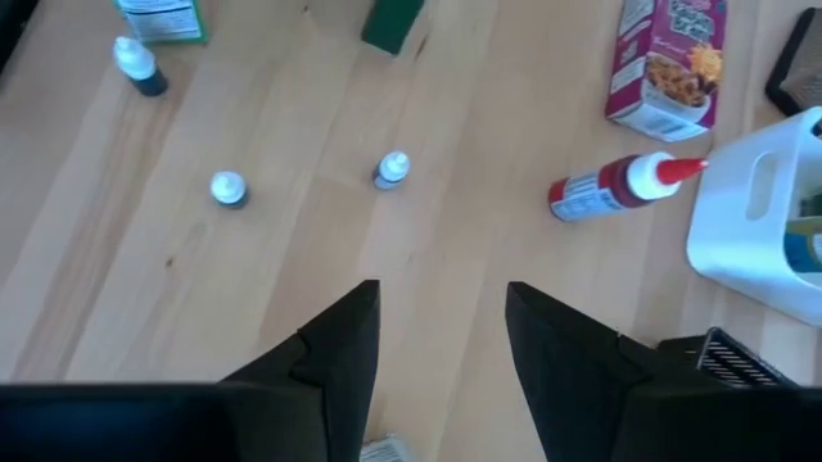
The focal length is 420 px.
the small red-capped bottle side relative to gripper (left/right) = right
the small red-capped bottle depth along approach from the gripper tips (centimeters) = 15
